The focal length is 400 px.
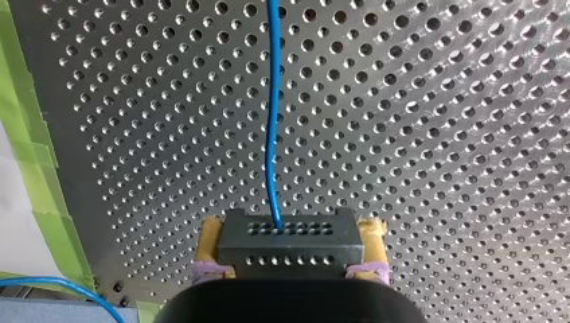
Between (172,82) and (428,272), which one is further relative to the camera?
(428,272)

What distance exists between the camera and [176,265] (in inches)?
17.84

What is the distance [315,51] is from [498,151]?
6.37 inches

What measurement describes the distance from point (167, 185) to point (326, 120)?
164 millimetres

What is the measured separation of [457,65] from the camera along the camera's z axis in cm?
27.8

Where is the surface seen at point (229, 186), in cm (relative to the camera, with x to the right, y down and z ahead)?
(-5.3, 1.3, 37.2)

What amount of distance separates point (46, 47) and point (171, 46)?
0.10m

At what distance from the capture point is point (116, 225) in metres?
0.43

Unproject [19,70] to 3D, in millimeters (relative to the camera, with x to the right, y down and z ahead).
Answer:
(-216, -83, 328)

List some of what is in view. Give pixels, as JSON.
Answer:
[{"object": "dark grey connector", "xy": [289, 250]}, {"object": "cable", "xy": [272, 121]}]

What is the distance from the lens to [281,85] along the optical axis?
30.4 centimetres

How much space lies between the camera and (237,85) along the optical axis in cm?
30.9

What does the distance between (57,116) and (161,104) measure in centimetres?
10.0

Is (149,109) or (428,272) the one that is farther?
(428,272)

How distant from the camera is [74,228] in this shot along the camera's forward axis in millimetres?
438

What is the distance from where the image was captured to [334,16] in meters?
0.27

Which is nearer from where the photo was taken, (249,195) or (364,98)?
(364,98)

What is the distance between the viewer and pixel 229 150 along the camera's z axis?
1.138 ft
